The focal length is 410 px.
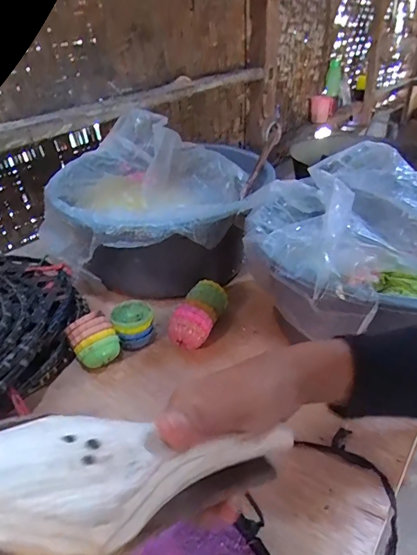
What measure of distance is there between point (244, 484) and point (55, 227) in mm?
566

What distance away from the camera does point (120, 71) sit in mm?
1085

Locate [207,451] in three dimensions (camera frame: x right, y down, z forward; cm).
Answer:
(-0.1, 9.4, 21.9)

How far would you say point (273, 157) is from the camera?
1.753 meters

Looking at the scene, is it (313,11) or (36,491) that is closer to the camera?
(36,491)

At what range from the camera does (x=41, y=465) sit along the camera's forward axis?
16.8 cm

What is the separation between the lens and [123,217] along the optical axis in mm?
618

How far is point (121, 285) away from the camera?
728 mm

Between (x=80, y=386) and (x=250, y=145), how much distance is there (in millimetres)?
1320

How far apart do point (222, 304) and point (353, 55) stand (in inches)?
91.27

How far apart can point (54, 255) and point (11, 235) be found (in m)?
0.373

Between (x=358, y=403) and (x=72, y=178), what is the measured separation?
2.213ft

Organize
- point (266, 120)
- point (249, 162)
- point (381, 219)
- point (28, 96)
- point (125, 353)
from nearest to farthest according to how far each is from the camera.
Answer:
point (125, 353) < point (381, 219) < point (249, 162) < point (28, 96) < point (266, 120)

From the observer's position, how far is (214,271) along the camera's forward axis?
2.445ft

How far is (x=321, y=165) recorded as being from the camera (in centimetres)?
68.8

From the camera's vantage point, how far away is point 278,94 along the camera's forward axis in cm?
164.1

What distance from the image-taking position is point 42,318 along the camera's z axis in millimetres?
554

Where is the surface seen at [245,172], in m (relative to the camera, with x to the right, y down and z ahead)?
(0.077, -0.215, 0.833)

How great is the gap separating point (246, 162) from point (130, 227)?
1.181 feet

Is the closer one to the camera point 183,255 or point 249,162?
point 183,255

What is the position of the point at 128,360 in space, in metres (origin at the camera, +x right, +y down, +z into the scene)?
(-0.118, 0.122, 0.594)

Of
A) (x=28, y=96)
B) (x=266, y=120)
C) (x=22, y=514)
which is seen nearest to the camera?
(x=22, y=514)

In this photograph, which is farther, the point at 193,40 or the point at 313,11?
the point at 313,11
